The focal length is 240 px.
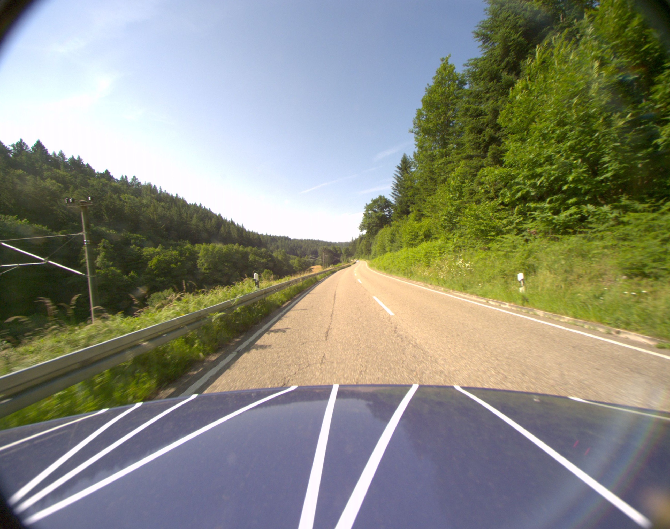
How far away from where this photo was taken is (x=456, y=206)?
17894 millimetres

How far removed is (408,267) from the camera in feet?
71.1

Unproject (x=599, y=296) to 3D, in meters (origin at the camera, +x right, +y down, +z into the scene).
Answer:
(6.30, 0.70, 5.63)

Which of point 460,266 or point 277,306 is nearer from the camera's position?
point 277,306

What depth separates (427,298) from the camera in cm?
1059

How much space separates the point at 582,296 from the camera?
19.4ft

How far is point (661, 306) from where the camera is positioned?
4.64 m

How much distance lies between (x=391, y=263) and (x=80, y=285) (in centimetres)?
10554

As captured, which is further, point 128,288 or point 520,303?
point 128,288

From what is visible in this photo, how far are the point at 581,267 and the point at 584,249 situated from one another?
56.8 inches

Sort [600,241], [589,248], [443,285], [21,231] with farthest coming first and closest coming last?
1. [21,231]
2. [443,285]
3. [589,248]
4. [600,241]

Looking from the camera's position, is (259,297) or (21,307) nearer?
(259,297)

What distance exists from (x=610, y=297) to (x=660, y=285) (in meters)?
1.33

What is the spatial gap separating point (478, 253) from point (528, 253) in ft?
15.8

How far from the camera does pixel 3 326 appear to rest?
49706mm

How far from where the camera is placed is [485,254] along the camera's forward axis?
12066 millimetres

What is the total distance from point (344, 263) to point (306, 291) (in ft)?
215

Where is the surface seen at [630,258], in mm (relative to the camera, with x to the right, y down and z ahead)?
(6974, -196, 5576)

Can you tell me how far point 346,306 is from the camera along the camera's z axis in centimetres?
915

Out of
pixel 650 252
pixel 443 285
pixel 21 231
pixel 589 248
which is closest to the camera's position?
pixel 650 252

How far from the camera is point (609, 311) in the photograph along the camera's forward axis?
16.9ft

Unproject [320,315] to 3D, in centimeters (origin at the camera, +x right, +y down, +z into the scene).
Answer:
(-52, 159, 772)

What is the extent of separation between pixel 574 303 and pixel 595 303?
0.47 metres
